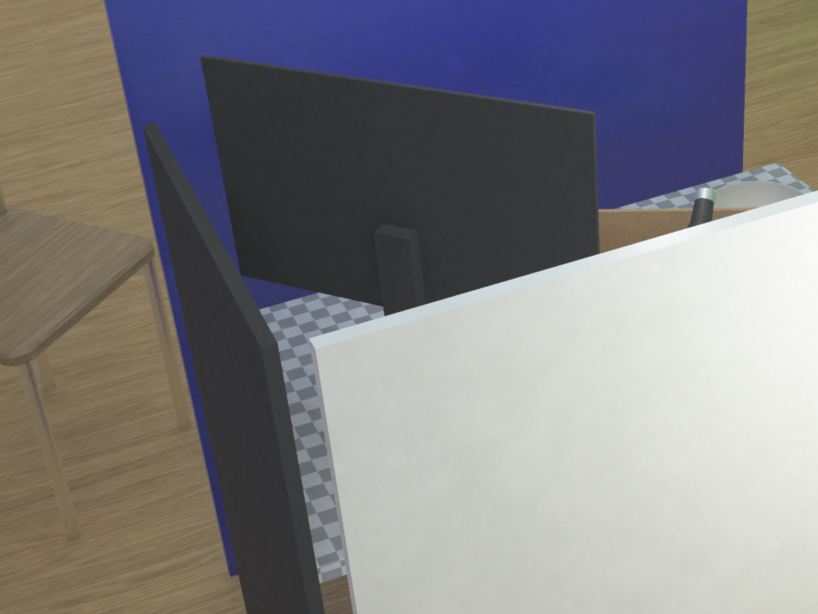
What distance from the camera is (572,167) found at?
1931mm

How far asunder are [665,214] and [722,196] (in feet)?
0.693

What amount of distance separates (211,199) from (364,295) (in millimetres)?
420

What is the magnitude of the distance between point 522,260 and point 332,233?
29.7 centimetres

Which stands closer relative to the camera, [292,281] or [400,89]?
[400,89]

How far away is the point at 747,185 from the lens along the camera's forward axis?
2570 mm

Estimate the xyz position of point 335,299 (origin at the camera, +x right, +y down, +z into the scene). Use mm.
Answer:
(-119, -12, 2496)

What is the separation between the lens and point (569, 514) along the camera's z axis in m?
1.677

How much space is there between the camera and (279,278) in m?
2.288

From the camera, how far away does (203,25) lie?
2361mm

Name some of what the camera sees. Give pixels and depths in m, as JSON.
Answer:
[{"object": "monitor", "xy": [397, 183], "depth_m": 2.081}]

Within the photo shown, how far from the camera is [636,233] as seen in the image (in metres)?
2.424

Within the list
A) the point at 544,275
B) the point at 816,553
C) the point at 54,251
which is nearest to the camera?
the point at 544,275

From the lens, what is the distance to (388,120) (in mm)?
2029

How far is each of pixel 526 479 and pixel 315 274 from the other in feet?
2.331

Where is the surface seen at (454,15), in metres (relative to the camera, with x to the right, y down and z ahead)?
(0.074, -0.473, 2.507)

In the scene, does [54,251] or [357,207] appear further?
[54,251]

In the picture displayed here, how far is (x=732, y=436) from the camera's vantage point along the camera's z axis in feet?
5.599
